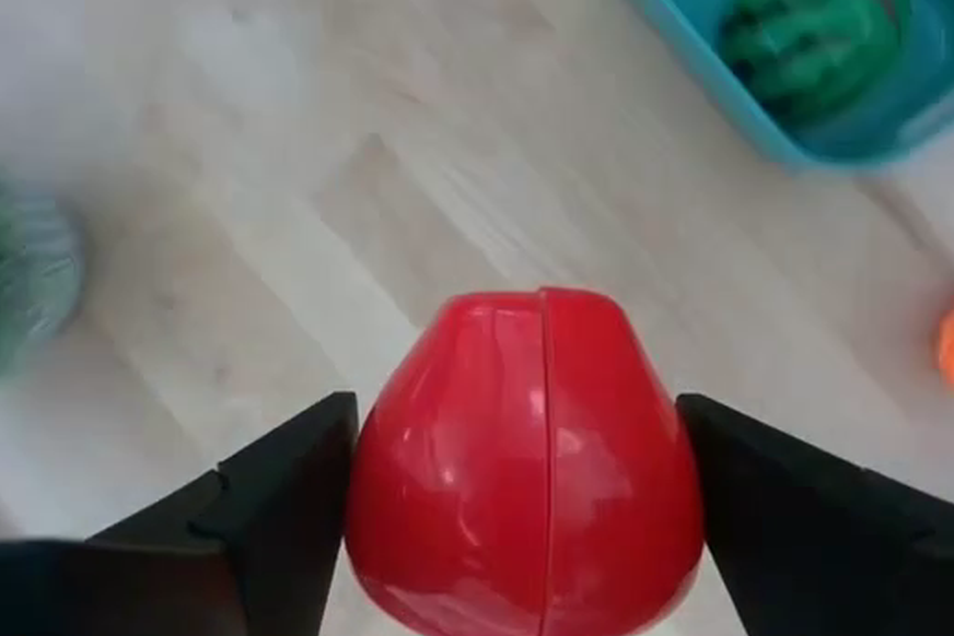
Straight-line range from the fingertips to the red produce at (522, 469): 31 millimeters.
